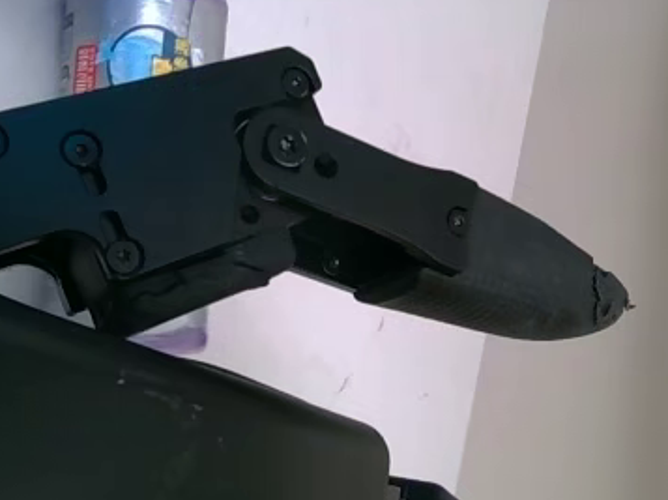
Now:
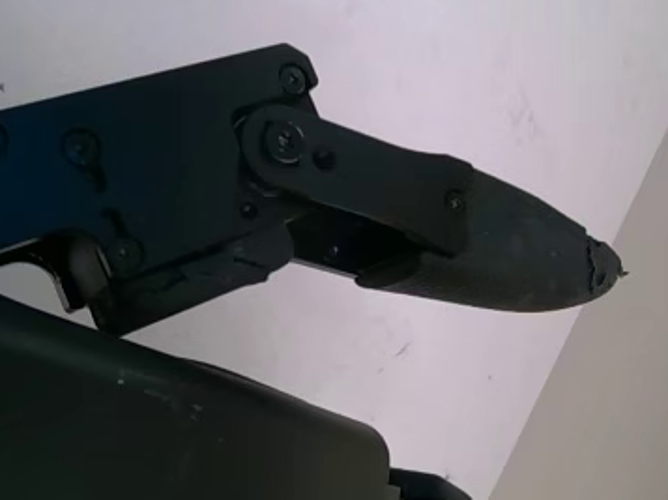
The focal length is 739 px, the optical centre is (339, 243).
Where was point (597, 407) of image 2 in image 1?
[526, 398]
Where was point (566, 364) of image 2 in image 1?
[488, 366]
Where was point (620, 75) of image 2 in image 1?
[474, 92]
